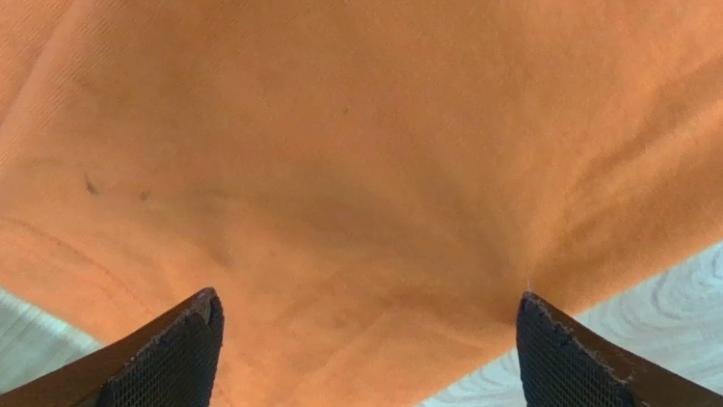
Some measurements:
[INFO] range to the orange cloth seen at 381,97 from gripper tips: 50 mm.
